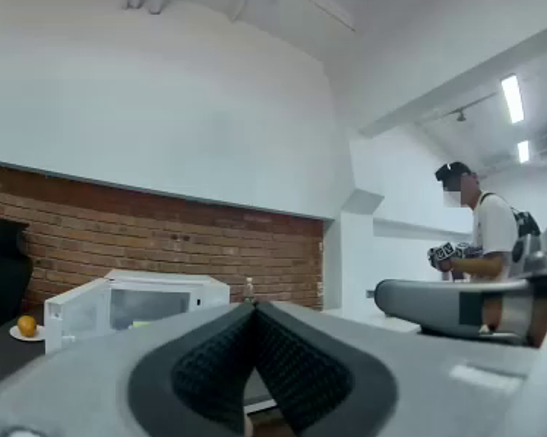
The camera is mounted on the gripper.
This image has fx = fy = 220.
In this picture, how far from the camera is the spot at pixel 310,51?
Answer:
190 centimetres
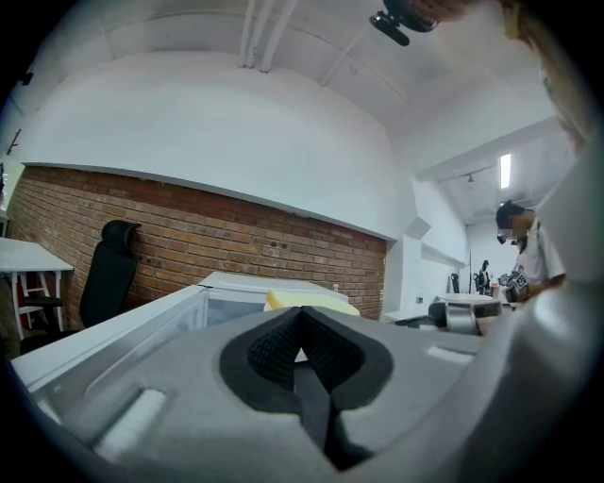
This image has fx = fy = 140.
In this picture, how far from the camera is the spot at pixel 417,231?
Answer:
124 centimetres
